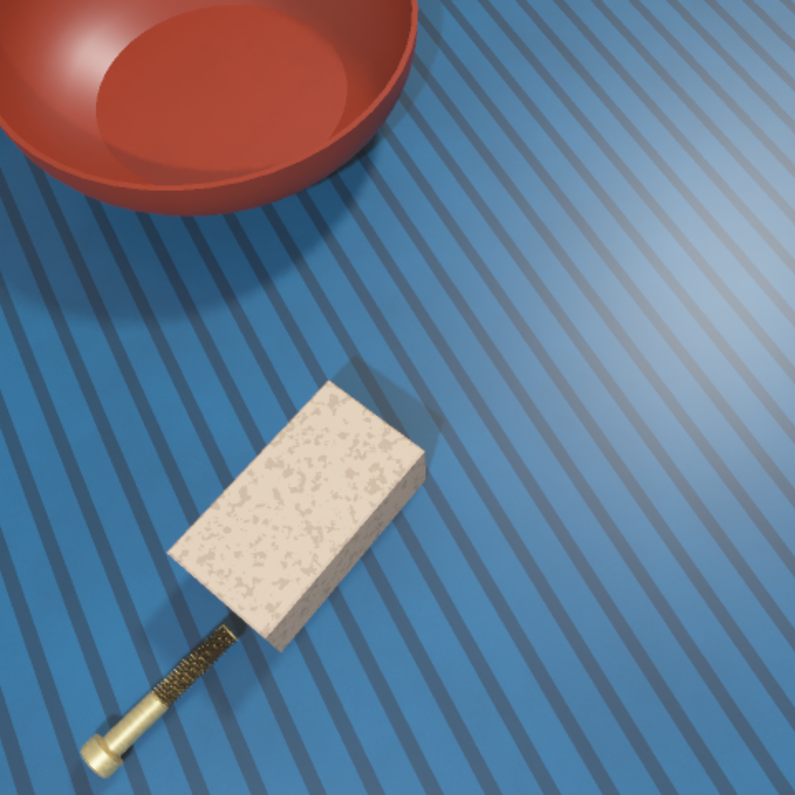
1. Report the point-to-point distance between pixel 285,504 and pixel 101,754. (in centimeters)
9.0 centimetres.
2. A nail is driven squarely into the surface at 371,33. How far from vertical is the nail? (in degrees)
39°.
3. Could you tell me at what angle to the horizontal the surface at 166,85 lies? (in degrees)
0°.
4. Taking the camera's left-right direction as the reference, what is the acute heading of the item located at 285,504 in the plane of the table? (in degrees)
51°.
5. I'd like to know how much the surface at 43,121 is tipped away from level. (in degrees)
45°.
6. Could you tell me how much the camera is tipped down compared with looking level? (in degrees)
65°.
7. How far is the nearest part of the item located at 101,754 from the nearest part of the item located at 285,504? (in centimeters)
0.5 centimetres.
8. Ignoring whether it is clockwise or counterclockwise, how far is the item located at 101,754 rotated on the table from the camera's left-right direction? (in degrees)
45°.
